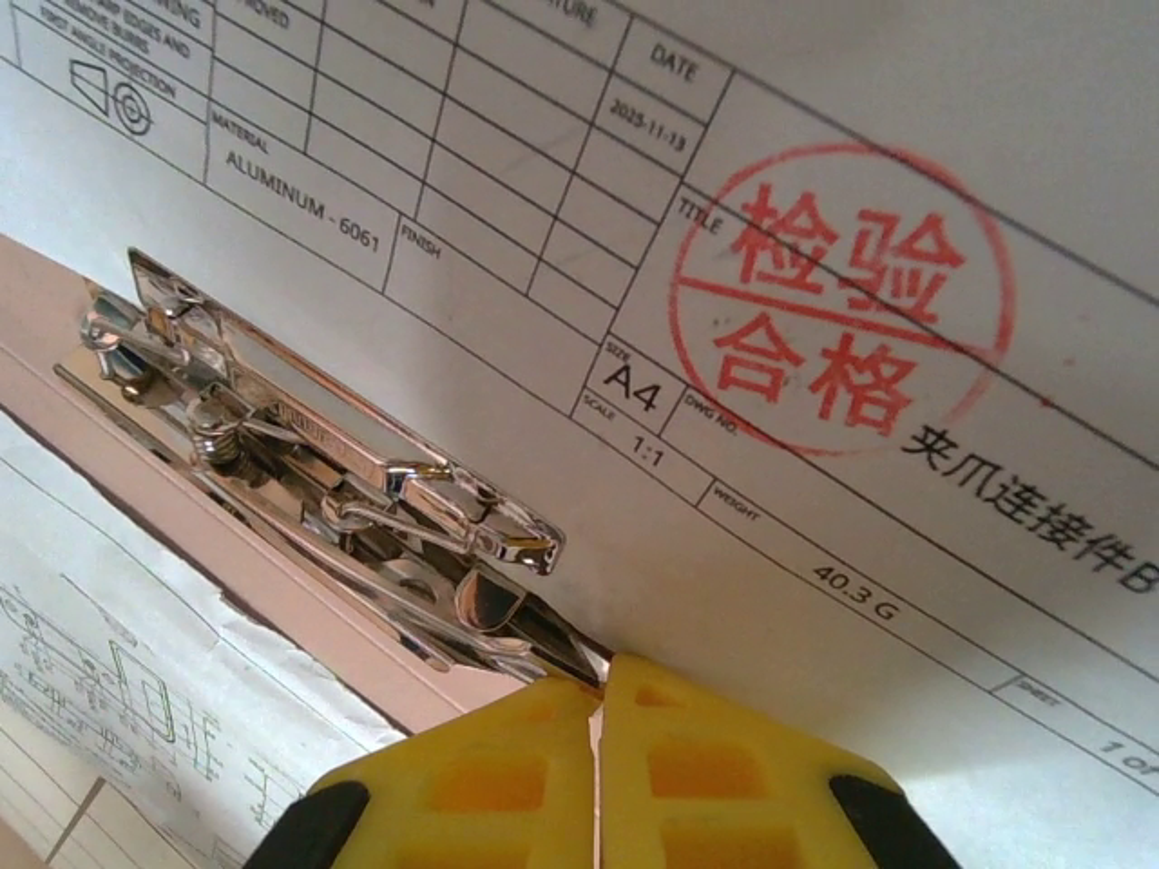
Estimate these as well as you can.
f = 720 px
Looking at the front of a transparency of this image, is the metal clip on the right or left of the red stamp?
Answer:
Left.
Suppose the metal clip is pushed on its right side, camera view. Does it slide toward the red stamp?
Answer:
No.
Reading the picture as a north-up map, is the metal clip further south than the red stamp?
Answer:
Yes.
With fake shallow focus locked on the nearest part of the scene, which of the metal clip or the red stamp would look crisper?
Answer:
The red stamp.
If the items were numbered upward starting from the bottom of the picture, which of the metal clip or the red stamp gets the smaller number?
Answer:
The metal clip.
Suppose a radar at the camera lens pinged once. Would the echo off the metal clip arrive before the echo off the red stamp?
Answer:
No.
